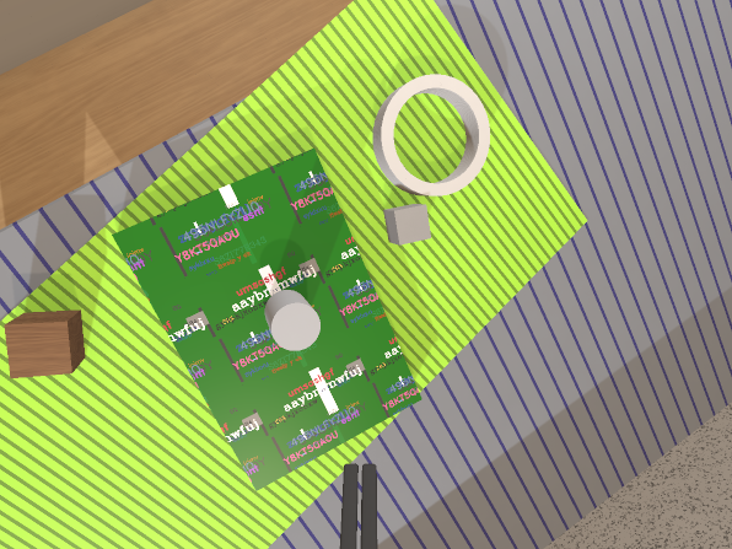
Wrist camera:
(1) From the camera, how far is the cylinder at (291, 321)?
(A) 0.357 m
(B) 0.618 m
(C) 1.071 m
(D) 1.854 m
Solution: (A) 0.357 m
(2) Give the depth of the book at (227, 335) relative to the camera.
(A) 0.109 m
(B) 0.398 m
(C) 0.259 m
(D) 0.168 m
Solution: (B) 0.398 m
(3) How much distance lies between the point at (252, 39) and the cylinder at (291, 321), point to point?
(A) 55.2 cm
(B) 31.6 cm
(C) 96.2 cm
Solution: (C) 96.2 cm
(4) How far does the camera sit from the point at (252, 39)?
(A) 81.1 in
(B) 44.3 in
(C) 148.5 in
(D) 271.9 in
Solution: (B) 44.3 in
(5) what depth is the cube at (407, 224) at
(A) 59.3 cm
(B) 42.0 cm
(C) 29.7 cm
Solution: (B) 42.0 cm
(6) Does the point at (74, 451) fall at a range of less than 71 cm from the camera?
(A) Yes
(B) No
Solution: (A) Yes
